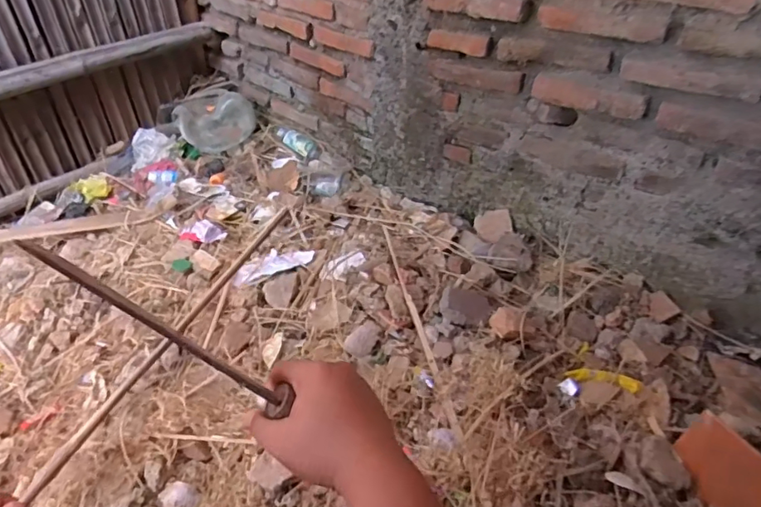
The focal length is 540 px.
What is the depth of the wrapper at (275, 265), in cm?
122.9
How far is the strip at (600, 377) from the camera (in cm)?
97.2
